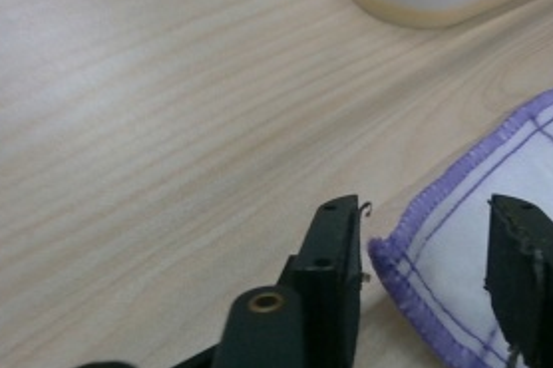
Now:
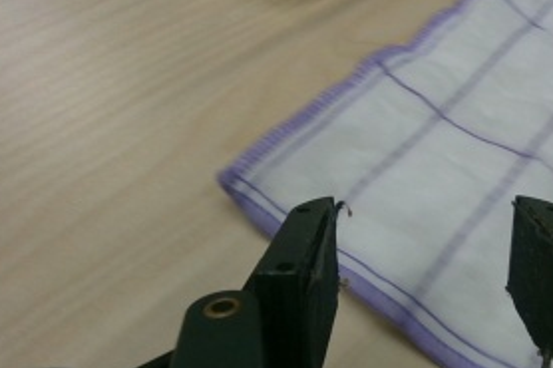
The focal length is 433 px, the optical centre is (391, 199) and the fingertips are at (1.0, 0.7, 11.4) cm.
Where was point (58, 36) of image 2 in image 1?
[146, 60]
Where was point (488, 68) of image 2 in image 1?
out of view
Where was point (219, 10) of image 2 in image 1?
[339, 40]
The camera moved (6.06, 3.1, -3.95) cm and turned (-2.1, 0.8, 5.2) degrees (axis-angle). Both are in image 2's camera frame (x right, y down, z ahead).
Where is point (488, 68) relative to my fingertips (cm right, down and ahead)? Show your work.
Match in image 1: out of view, so can't triangulate
Depth by eye ≈ 21.6 cm
Right of the camera = (x - centre x) · depth / focal length = (488 - 391) · 21.6 / 433 = 4.8 cm
Down from the camera = (y - centre y) · depth / focal length = (68 - 199) · 21.6 / 433 = -6.5 cm
From the fingertips = (right, down, depth) - fingertips = (4.8, -6.5, 21.6) - (1.0, 0.7, 11.4) = (3.8, -7.2, 10.2) cm
Between the fingers? no
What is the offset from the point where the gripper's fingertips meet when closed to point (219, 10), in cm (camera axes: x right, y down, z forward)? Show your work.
Match in image 1: (339, 40)
Lens distortion: small
With the camera's turn undone = (339, 40) rotated by (2.1, -0.8, -5.2) degrees = (317, 27)
Disparity in x = 317 - 219 = 98 px
Pixels from centre = 317 - 391 = -74 px
Depth = (focal length · move right - pixels from centre · move ahead) / disparity = (433 · 6.06 - (-74) · (-3.95)) / 98 = (2623.98 - 292.3) / 98 = 2331.68 / 98 = 23.8 cm
Right of the camera = (x - centre x) · depth / focal length = (219 - 391) · 23.8 / 433 = -9.5 cm
Down from the camera = (y - centre y) · depth / focal length = (10 - 199) · 23.8 / 433 = -10.4 cm
From the fingertips = (right, down, depth) - fingertips = (-9.5, -10.4, 23.8) - (1.0, 0.7, 11.4) = (-10.5, -11.1, 12.4) cm
Between the fingers? no
